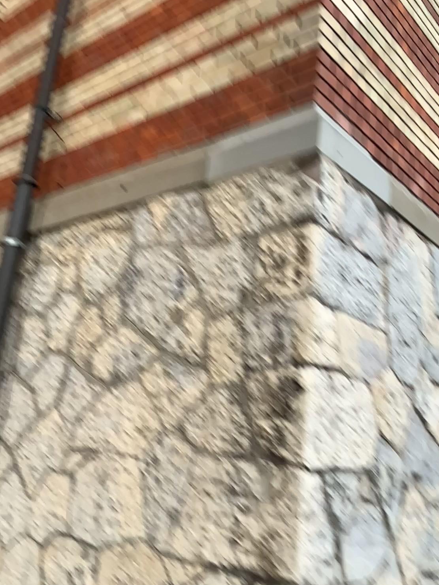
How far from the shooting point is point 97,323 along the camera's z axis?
309cm

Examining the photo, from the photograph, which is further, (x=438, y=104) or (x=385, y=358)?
(x=438, y=104)

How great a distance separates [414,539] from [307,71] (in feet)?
7.04

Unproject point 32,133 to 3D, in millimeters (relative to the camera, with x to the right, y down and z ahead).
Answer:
(-1201, -1019, 4038)

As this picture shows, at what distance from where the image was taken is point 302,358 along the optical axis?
227 centimetres

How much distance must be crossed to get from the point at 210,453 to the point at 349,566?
26.4 inches

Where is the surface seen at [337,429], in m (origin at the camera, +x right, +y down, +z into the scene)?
(0.44, 0.51, 2.35)

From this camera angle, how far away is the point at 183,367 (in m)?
2.64

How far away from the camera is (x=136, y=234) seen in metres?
3.02

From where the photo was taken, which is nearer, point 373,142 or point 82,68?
point 373,142

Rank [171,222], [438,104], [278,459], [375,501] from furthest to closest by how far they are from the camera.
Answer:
[438,104], [171,222], [375,501], [278,459]

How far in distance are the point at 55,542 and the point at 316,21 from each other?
266 cm

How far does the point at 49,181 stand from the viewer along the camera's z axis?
12.8 feet

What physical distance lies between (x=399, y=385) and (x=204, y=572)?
119cm

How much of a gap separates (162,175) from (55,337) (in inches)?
40.7

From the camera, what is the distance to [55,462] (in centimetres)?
303

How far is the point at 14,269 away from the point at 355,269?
6.60 feet

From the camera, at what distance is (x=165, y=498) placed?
98.1 inches

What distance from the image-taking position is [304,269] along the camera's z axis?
2373mm

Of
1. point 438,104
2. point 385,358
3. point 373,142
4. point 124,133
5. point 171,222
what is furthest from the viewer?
point 438,104

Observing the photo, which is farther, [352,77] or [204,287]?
[352,77]

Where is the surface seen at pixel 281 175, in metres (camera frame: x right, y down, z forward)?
(0.26, -0.49, 2.64)

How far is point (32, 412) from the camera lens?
10.8ft
